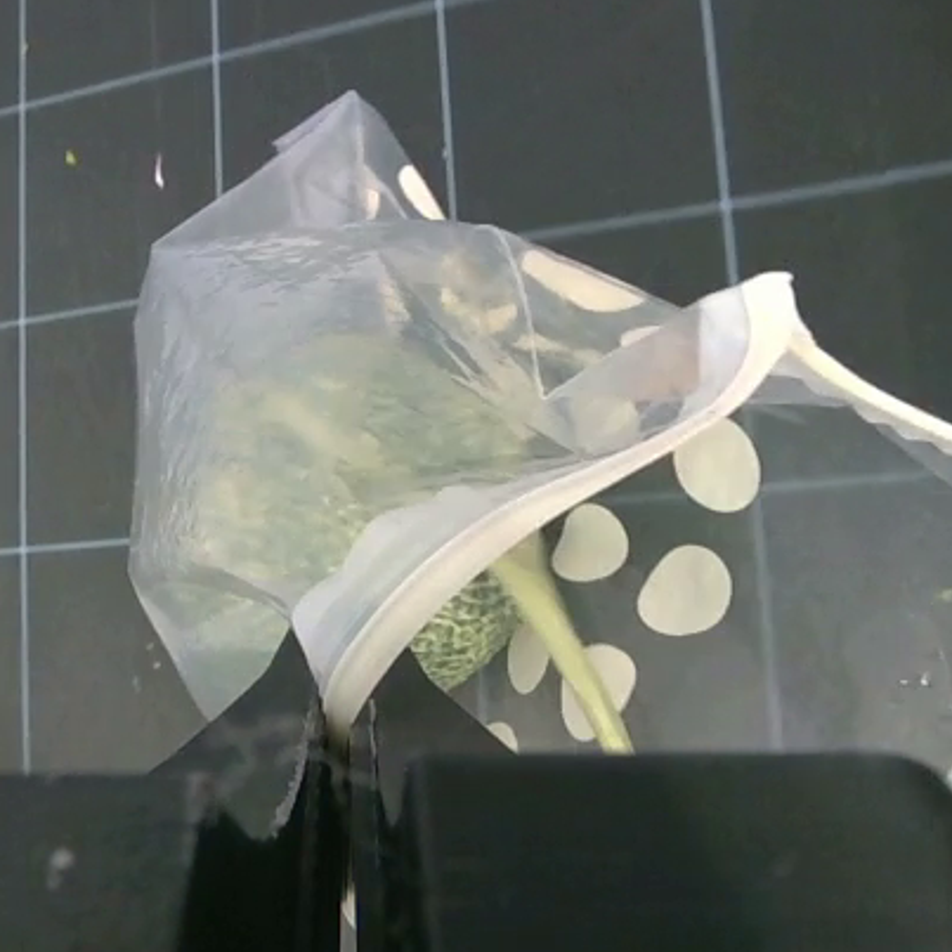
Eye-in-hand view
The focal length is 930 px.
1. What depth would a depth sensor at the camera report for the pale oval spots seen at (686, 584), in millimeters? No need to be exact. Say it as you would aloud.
Three hundred forty-two millimetres
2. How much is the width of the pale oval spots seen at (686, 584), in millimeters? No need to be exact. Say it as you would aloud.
Twenty-nine millimetres
